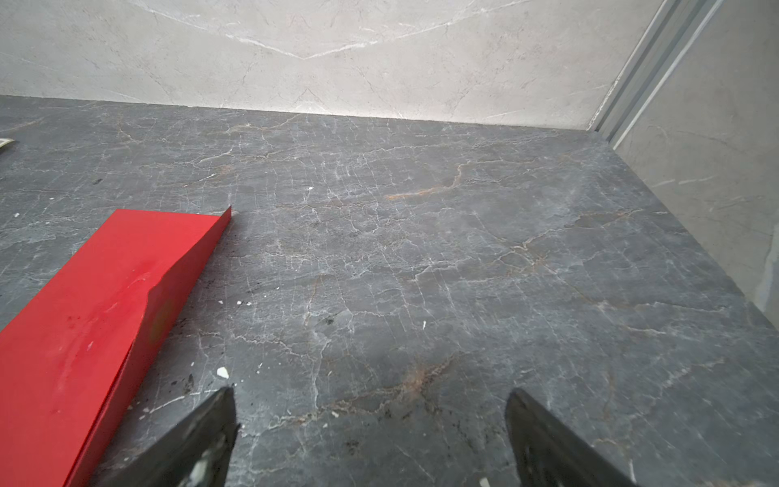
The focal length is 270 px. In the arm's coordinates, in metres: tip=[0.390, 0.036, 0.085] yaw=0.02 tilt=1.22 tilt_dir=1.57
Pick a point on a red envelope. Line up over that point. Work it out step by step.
Red envelope: pixel (82, 340)
Going straight down, the gripper lands at: (365, 443)
Gap right in the picture ≈ -0.188 m
Gap up in the picture ≈ 0.055 m
Picture right, in the arm's axes = (cos(yaw), sin(yaw)) = (cos(0.02), sin(0.02)) = (1.000, 0.020)
Picture up, in the arm's axes = (-sin(yaw), cos(yaw)) = (-0.020, 1.000)
Move = gap right · picture right + gap up · picture up = -0.188 · (1.000, 0.020) + 0.055 · (-0.020, 1.000) = (-0.189, 0.051) m
New position = tip + move = (0.390, 0.036) + (-0.189, 0.051) = (0.201, 0.087) m
Length of the move = √((-0.189)² + 0.051²) = 0.196 m
Lined up before the move (within 0.02 m)? 0.196 ≥ 0.02, so no
